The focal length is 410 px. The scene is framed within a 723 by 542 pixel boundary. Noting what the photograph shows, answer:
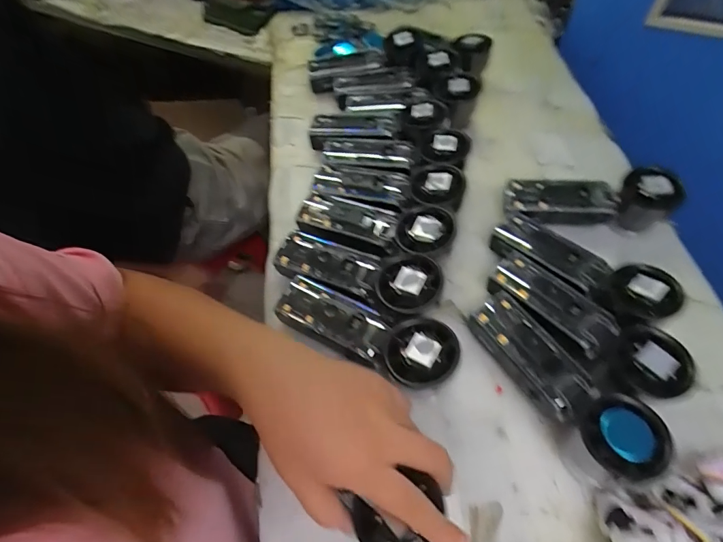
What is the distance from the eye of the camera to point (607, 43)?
676mm

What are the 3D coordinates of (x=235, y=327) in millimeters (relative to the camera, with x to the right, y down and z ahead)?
(-90, 40, 289)

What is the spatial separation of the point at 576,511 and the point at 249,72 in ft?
2.66

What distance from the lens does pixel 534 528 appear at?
29.7cm

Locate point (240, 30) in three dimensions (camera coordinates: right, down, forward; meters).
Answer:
(-0.225, -0.448, 0.757)

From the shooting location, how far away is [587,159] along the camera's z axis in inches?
21.07

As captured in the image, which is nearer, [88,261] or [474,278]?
[88,261]

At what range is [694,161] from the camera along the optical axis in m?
0.77

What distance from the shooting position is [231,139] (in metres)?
0.84

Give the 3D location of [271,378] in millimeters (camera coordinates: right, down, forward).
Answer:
(-59, 70, 265)

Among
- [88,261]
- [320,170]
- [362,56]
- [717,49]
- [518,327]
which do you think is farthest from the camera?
[717,49]

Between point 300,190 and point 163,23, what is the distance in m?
0.54

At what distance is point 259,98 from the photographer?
2.793 feet

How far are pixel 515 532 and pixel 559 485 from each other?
0.05m

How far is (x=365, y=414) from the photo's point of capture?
256 mm

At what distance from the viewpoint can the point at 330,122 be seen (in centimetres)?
53.1

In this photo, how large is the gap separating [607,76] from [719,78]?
0.18m

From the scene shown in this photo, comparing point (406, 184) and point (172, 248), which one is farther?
point (172, 248)

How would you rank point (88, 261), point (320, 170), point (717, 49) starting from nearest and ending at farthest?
point (88, 261), point (320, 170), point (717, 49)

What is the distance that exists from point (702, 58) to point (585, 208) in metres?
0.51

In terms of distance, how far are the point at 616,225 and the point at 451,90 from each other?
0.826ft

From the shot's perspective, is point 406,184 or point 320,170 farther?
point 320,170

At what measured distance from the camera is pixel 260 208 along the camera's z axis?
32.02 inches
